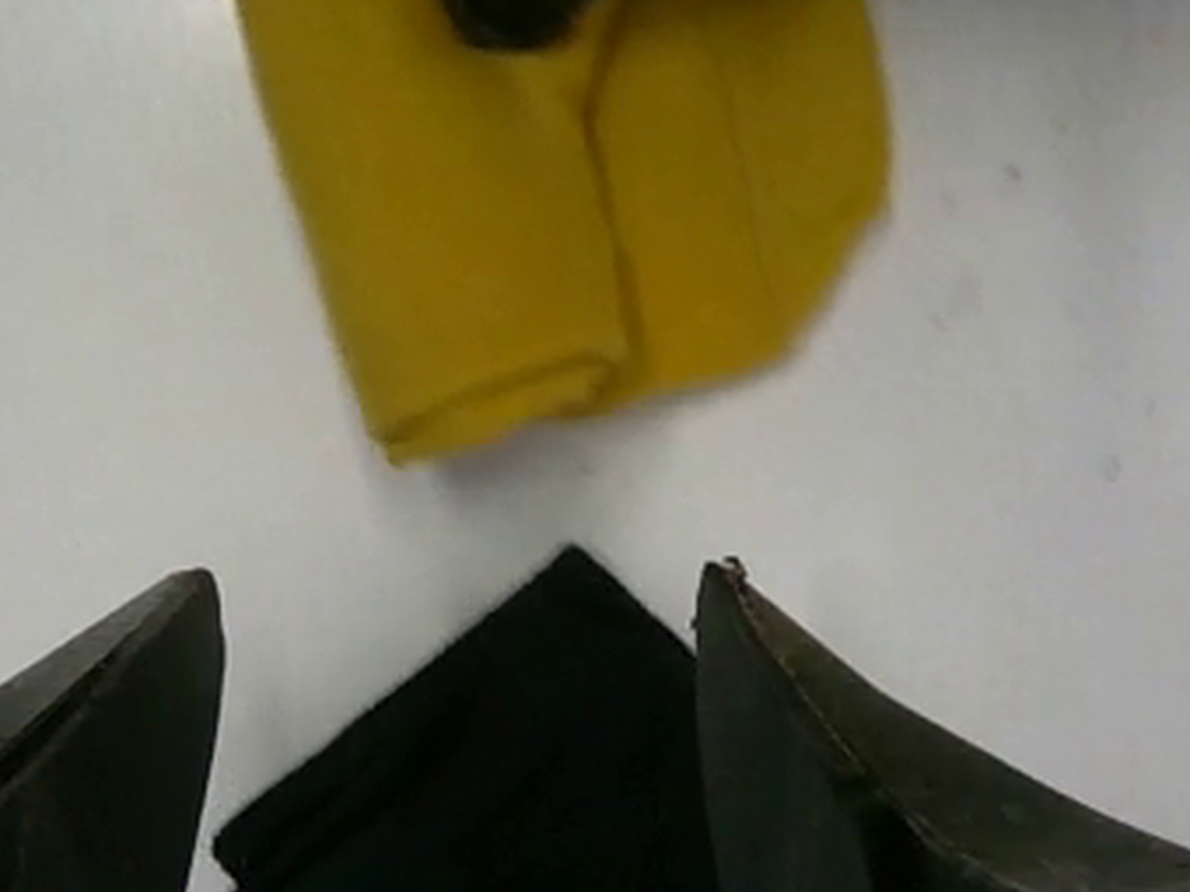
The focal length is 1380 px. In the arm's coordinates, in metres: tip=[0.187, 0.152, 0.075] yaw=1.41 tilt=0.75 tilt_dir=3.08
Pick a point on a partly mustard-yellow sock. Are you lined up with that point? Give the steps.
Partly mustard-yellow sock: at (607, 218)
Spot straight below the gripper: (511, 498)
Offset right in the picture: about 0.015 m
Offset up in the picture: about 0.043 m
Picture right, in the arm's axes = (cos(yaw), sin(yaw)) = (cos(1.41), sin(1.41)) = (0.160, 0.987)
Picture up, in the arm's axes = (-sin(yaw), cos(yaw)) = (-0.987, 0.160)
Move = offset right * picture right + offset up * picture up = 0.015 * (0.160, 0.987) + 0.043 * (-0.987, 0.160) = (-0.040, 0.022) m
Target = tip + move = (0.187, 0.152) + (-0.040, 0.022) = (0.147, 0.174) m
Length of the move = sqrt((-0.040)^2 + 0.022^2) = 0.046 m
Lined up (within 0.02 m)? 0.046 >= 0.02, so no
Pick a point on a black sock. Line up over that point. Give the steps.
Black sock: at (477, 883)
Spot straight below the gripper: (511, 498)
Offset right in the picture: about -0.005 m
Offset up in the picture: about -0.059 m
Picture right, in the arm's axes = (cos(yaw), sin(yaw)) = (cos(1.41), sin(1.41)) = (0.160, 0.987)
Picture up, in the arm's axes = (-sin(yaw), cos(yaw)) = (-0.987, 0.160)
Move = offset right * picture right + offset up * picture up = -0.005 * (0.160, 0.987) + (-0.059) * (-0.987, 0.160) = (0.057, -0.014) m
Target = tip + move = (0.187, 0.152) + (0.057, -0.014) = (0.244, 0.138) m
Length of the move = sqrt(0.057^2 + (-0.014)^2) = 0.059 m
Lined up to begin with (within 0.02 m)? 0.059 >= 0.02, so no
